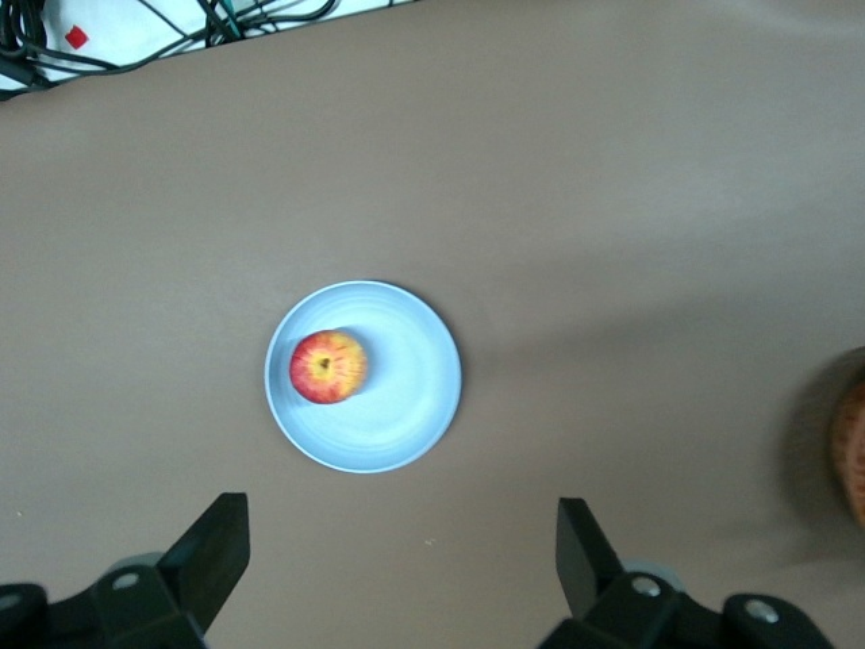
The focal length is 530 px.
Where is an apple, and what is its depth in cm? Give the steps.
Pixel: (329, 361)
Edges: (289, 367), (365, 367)
Span in pixels = 365 - 289 = 76 px
Physical span ~ 7.1 cm
Depth = focal length * physical span / span in pixels = 530 * 7.1 / 76 = 49.5 cm
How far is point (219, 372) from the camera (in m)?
0.558
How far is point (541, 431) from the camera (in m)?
0.564
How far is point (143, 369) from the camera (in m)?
0.558
